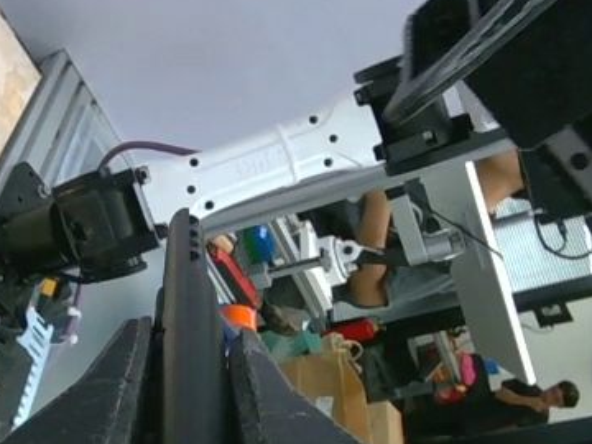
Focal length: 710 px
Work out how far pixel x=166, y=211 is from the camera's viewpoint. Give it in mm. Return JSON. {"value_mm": 555}
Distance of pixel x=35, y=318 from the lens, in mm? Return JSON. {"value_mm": 620}
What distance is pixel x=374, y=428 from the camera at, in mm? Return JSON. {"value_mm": 3811}
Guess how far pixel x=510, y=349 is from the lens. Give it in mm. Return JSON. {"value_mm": 1081}
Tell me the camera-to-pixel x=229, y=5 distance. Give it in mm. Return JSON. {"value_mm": 798}
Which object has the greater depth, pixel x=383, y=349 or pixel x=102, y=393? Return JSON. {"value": "pixel x=383, y=349"}
